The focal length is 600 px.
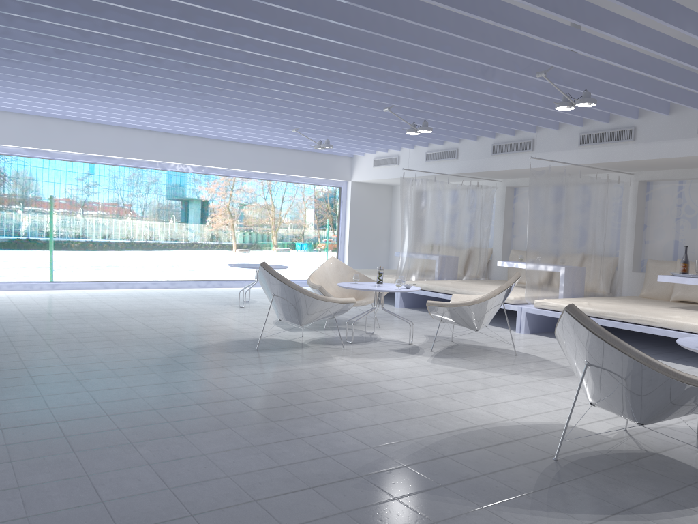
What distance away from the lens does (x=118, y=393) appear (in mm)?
3691

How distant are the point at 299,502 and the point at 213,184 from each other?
32.9ft

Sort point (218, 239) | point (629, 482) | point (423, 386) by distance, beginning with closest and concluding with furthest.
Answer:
point (629, 482) → point (423, 386) → point (218, 239)

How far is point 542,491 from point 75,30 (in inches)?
183

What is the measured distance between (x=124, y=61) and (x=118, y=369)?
9.03 ft

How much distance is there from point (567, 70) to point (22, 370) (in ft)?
15.5

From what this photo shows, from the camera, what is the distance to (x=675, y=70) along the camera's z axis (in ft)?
17.0

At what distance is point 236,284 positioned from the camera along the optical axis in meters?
10.4

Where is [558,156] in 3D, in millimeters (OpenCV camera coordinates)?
(2642, -1327, 7618)

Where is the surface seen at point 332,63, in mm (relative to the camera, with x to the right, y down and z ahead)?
(-146, -1739, 5290)

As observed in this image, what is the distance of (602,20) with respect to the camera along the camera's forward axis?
4.00 metres

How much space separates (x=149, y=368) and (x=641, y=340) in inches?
206

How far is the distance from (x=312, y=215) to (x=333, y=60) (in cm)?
782

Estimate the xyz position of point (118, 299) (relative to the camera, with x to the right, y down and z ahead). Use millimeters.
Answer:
(-3090, 499, 8120)

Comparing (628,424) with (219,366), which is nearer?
(628,424)

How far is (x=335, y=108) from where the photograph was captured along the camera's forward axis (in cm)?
698

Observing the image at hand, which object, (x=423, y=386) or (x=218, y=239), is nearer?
(x=423, y=386)

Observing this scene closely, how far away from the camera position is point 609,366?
110 inches

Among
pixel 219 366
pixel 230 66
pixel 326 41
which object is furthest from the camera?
pixel 230 66

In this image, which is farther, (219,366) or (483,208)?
(483,208)

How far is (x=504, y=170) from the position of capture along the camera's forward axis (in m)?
8.36

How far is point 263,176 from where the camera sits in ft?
34.6

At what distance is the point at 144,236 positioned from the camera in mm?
11079
